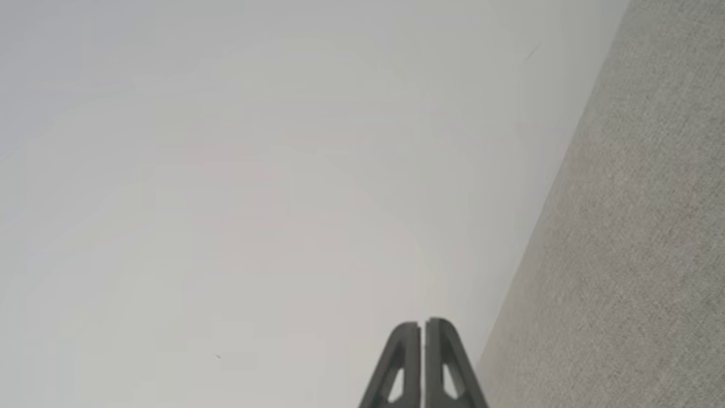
| the spot at (700, 53) distance to camera | 8.9 in |
| closer one (the spot at (607, 330), the spot at (578, 273)) | The spot at (607, 330) |
| the spot at (632, 307) distance from the spot at (605, 314) | 1.0 in |
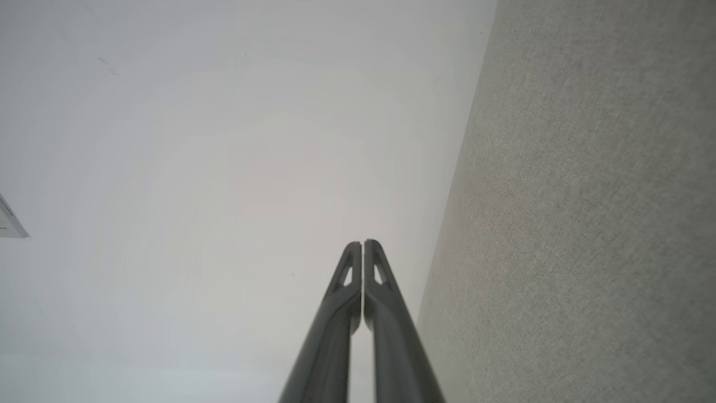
| the spot at (646, 290) distance to camera | 4.9 in |
| closer one (the spot at (453, 387), the spot at (583, 154)) | The spot at (583, 154) |
| the spot at (499, 126) distance from the spot at (646, 290) | 7.0 in |
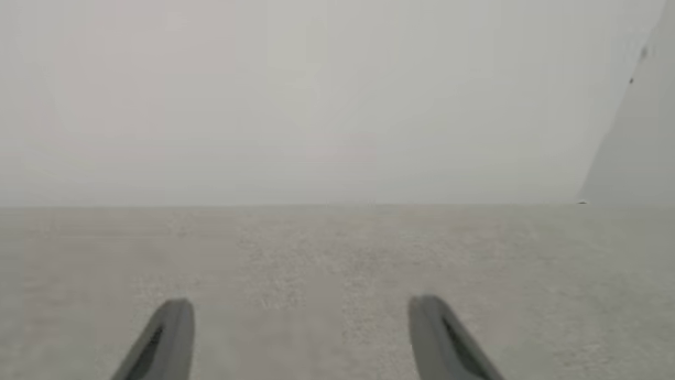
| the spot at (529, 144) distance to camera | 26.3 in |
| closer one (the spot at (365, 377), the spot at (443, 240)) | The spot at (365, 377) |
| the spot at (529, 144) distance from the spot at (0, 24) | 21.9 in |
